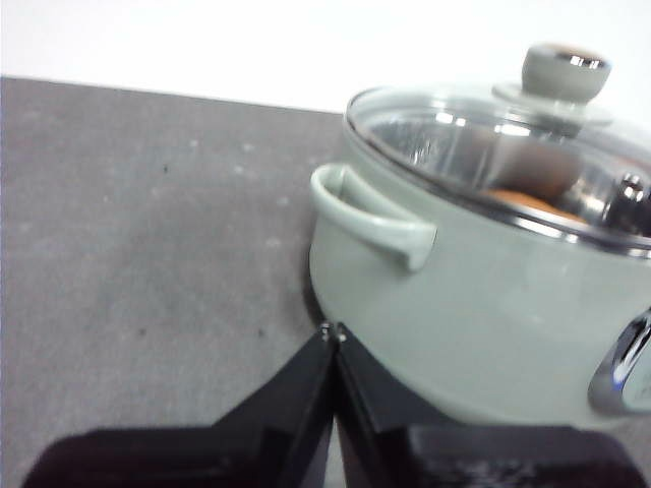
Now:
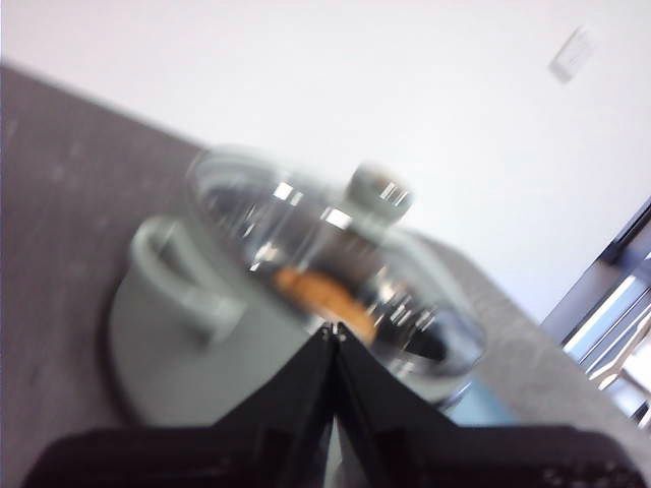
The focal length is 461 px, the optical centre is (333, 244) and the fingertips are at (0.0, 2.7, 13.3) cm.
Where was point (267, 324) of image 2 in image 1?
[468, 235]
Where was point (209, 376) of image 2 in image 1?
[417, 302]
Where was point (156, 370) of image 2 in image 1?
[363, 307]
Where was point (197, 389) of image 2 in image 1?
[409, 318]
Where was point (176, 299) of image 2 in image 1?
[365, 230]
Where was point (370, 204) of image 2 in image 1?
[555, 88]
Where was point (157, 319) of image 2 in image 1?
[352, 260]
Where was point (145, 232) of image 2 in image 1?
[321, 176]
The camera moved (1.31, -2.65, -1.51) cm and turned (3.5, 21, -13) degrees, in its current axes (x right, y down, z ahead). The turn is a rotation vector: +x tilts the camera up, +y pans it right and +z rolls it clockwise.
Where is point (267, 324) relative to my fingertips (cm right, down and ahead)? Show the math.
Same point in image 1: (468, 235)
Lens distortion: small
Corrected for the turn = (468, 235) rotated by (-3.5, -21, 13) degrees = (292, 274)
Parallax in y = 274 - 324 = -50 px
Pixels from centre = 274 - 244 = 30 px
Depth = (focal length * move down - pixels from centre * move ahead) / parallax = (461 * (-2.65) - 30 * (-1.51)) / (-50) = (-1221.65 - (-45.3)) / (-50) = -1176.35 / (-50) = 23.5 cm
Right of the camera = (x - centre x) * depth / focal length = (267 - 333) * 23.5 / 461 = -3.4 cm
Down from the camera = (y - centre y) * depth / focal length = (324 - 244) * 23.5 / 461 = 4.1 cm
From the fingertips = (right, down, depth) - fingertips = (-3.4, 4.1, 23.5) - (0.0, 2.7, 13.3) = (-3.4, 1.4, 10.2) cm
Would closing now pinch that exact spot? no
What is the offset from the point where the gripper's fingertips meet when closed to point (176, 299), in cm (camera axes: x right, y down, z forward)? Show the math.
Same point in image 1: (365, 230)
Lens distortion: small
Corrected for the turn = (365, 230) rotated by (-3.5, -21, 13) degrees = (192, 246)
Parallax in y = 246 - 299 = -53 px
Pixels from centre = 246 - 244 = 2 px
Depth = (focal length * move down - pixels from centre * move ahead) / parallax = (461 * (-2.65) - 2 * (-1.51)) / (-53) = (-1221.65 - (-3.02)) / (-53) = -1218.63 / (-53) = 23.0 cm
Right of the camera = (x - centre x) * depth / focal length = (176 - 333) * 23.0 / 461 = -7.8 cm
Down from the camera = (y - centre y) * depth / focal length = (299 - 244) * 23.0 / 461 = 2.7 cm
From the fingertips = (right, down, depth) - fingertips = (-7.8, 2.7, 23.0) - (0.0, 2.7, 13.3) = (-7.8, 0.0, 9.7) cm
Would closing now pinch that exact spot? no
